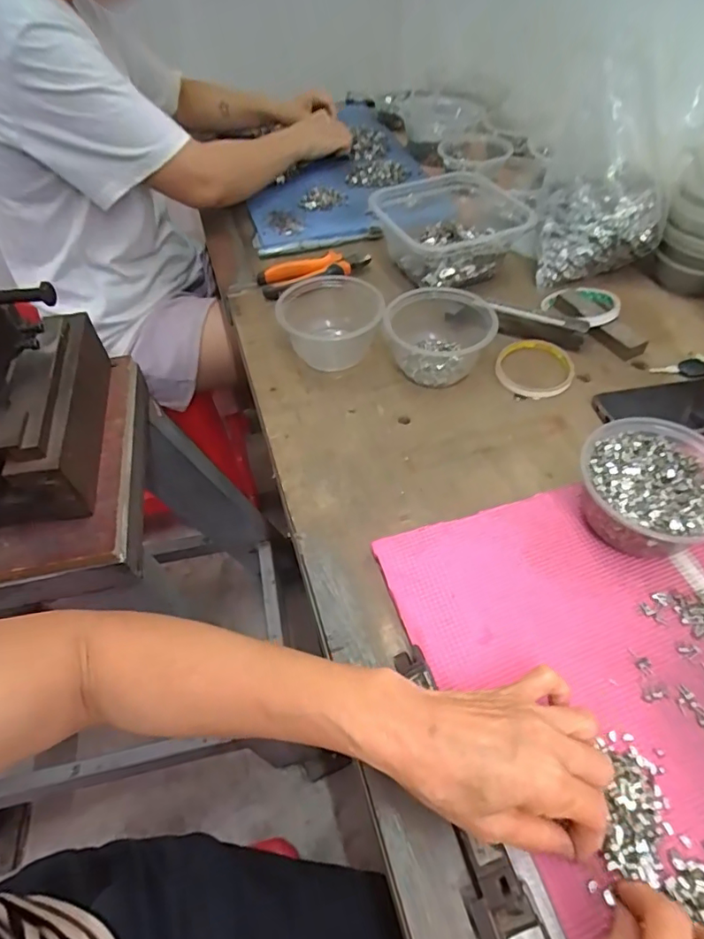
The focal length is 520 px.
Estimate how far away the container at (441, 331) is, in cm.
58.1
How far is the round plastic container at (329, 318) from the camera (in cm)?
60.5
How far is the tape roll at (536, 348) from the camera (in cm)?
57.8
